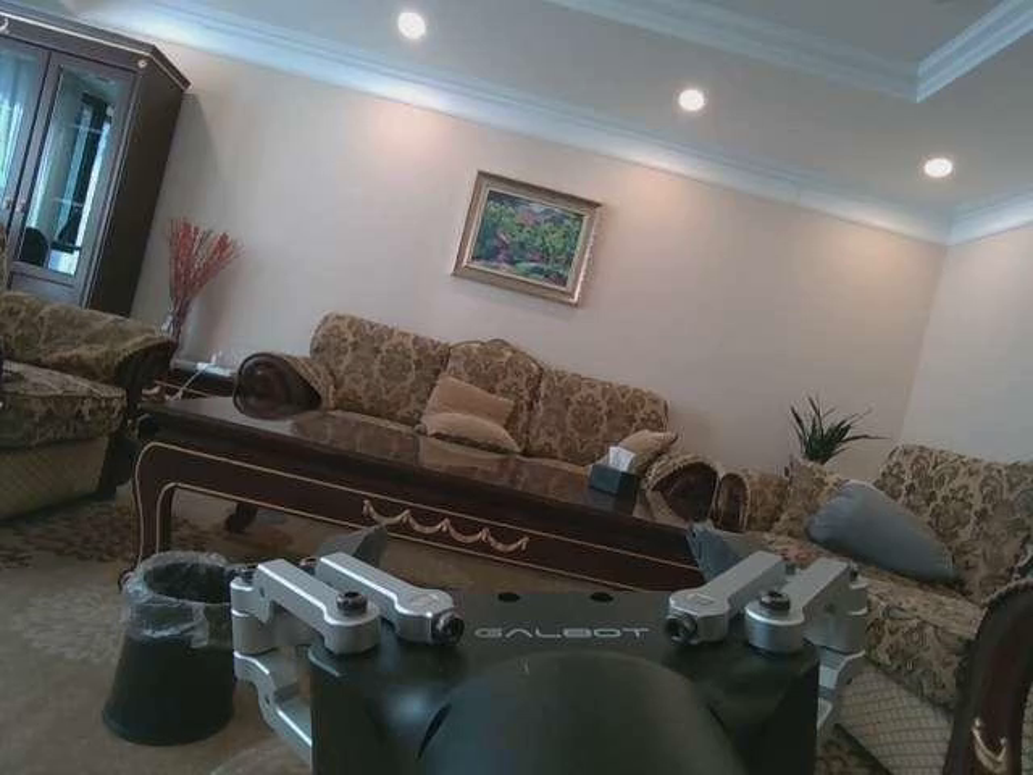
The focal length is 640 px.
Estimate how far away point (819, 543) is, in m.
2.356
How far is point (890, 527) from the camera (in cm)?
221.2
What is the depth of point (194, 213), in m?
3.803
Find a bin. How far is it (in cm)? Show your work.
Location: (173, 646)
Edge pixels: (169, 551), (169, 745)
Size in the image = 745 − 551 = 194 px
Real size ≈ 35.6 cm
Depth = focal length × real size ÷ size in the image = 640 × 35.6 ÷ 194 = 117.4 cm
